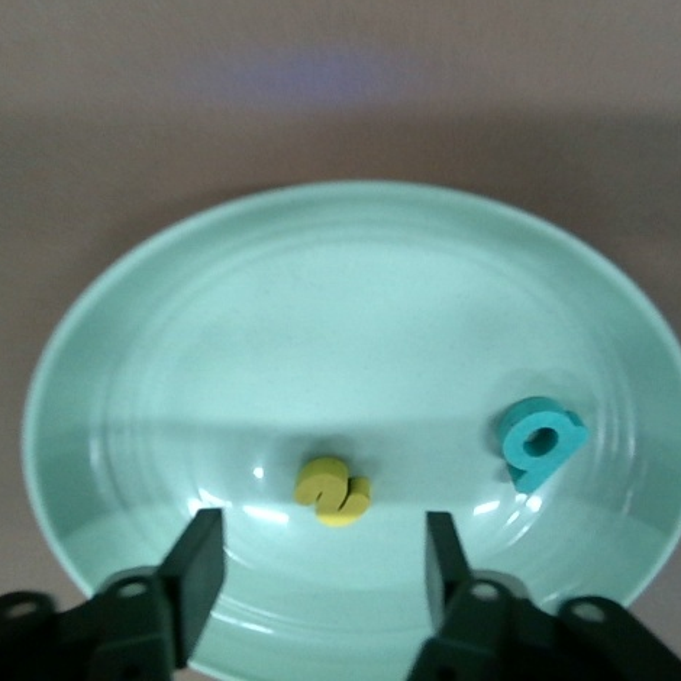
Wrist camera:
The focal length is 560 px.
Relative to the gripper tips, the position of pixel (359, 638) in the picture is lower.
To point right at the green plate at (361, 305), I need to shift 10 millimetres to the right and 68 millimetres up.
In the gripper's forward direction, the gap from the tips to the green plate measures 6 millimetres.
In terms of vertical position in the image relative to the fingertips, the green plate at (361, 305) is further up.
